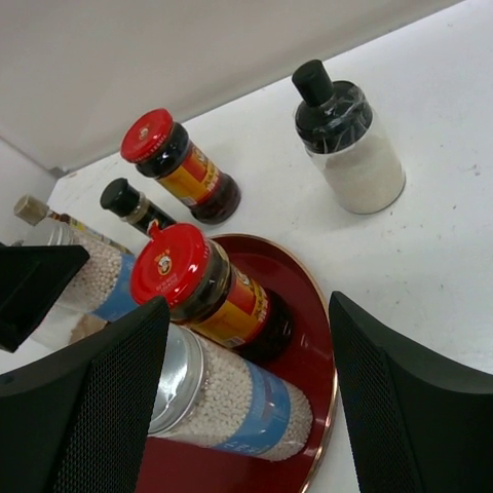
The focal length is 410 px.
Question: Can you tell how far the round dark-red tray at pixel (174, 467) is from the camera in cm? Answer in a sentence.
Answer: In this image, the depth of the round dark-red tray at pixel (174, 467) is roughly 35.2 centimetres.

Question: How far is the small black-capped bottle at pixel (121, 199) located from the round dark-red tray at pixel (174, 467) in cm? Answer in a sentence.
Answer: Measured point to point, the small black-capped bottle at pixel (121, 199) and the round dark-red tray at pixel (174, 467) are 27.2 centimetres apart.

Question: How much is the width of the red-capped jar at pixel (155, 144) in cm? Answer in a sentence.
Answer: The width of the red-capped jar at pixel (155, 144) is 5.3 centimetres.

Question: How far does the red-capped jar at pixel (155, 144) lie from the point of view of this shot in cm? Answer in a sentence.
Answer: The red-capped jar at pixel (155, 144) appears at a camera distance of 38.8 centimetres.

Question: How big is the red-capped jar at pixel (155, 144) along its longest side in cm? Answer in a sentence.
Answer: The actual length of the red-capped jar at pixel (155, 144) is close to 14.3 centimetres.

